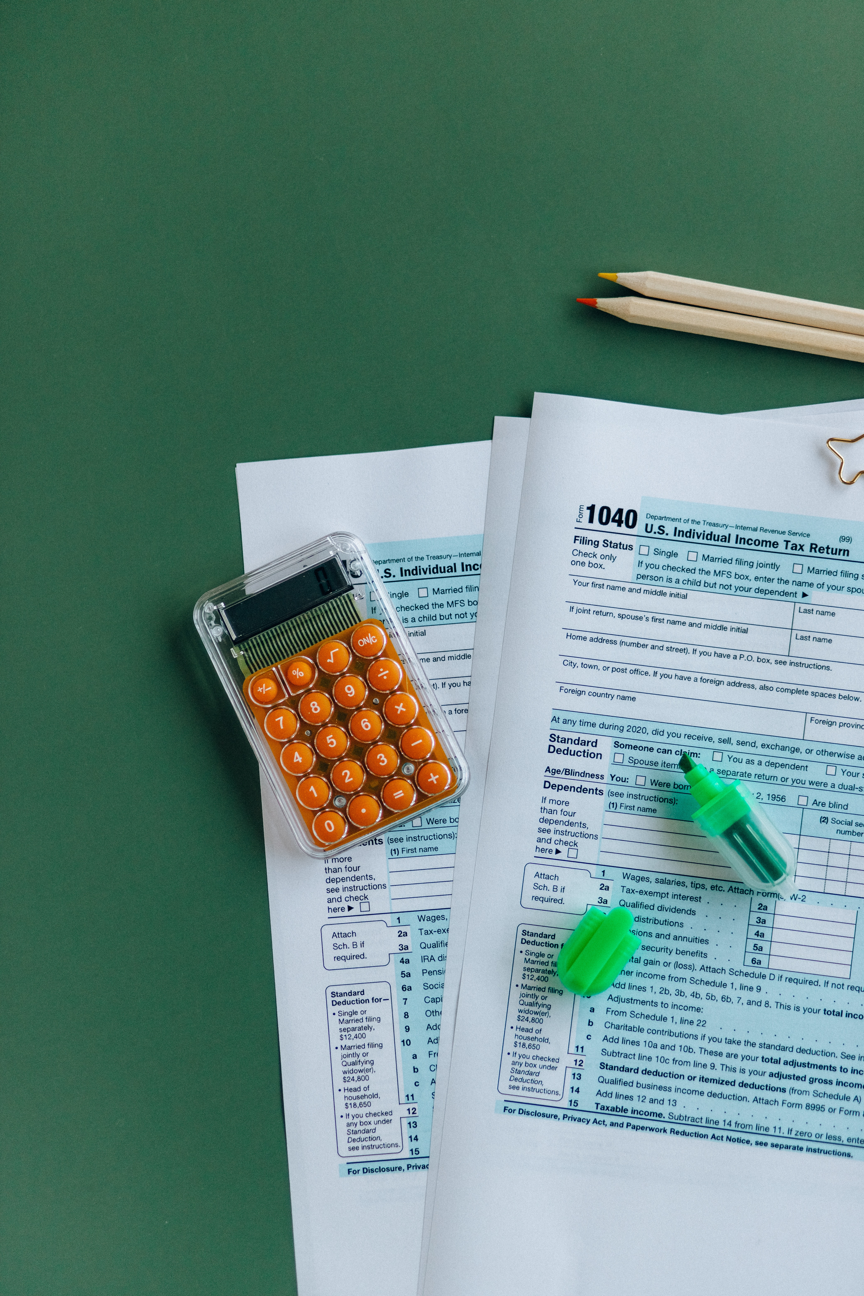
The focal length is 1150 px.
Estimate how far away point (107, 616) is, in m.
0.364
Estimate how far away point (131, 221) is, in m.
0.358
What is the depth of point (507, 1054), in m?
0.354
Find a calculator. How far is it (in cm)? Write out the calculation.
Position in the image: (332, 694)
Edges: (270, 564), (394, 826)
Apparent span = √((394 − 270)² + (826 − 564)²) = 290 px
Physical span ≈ 8.8 cm
Depth = focal length × physical span ÷ apparent span = 1150 × 8.8 ÷ 290 = 34.9 cm
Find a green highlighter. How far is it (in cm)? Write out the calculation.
Position in the image: (741, 831)
Edges: (681, 753), (790, 894)
Apparent span = √((790 − 681)² + (894 − 753)²) = 178 px
Physical span ≈ 5.3 cm
Depth = focal length × physical span ÷ apparent span = 1150 × 5.3 ÷ 178 = 34.2 cm
